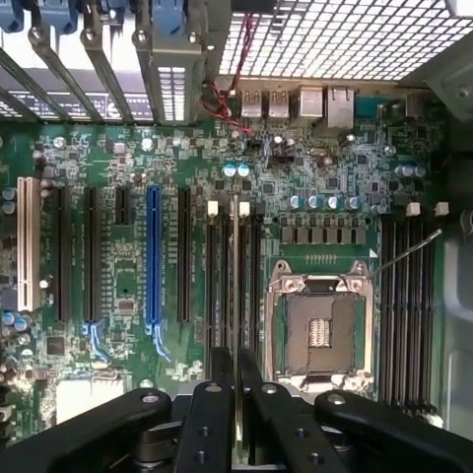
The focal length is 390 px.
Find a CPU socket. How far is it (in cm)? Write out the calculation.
Position in the image: (319, 326)
Edges: (264, 320), (371, 321)
Size in the image = √((371 − 264)² + (321 − 320)²) = 107 px
Real size ≈ 7.7 cm
Depth = focal length × real size ÷ size in the image = 390 × 7.7 ÷ 107 = 28.1 cm
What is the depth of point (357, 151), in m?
0.27
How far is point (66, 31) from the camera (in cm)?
14.8
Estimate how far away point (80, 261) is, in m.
0.26
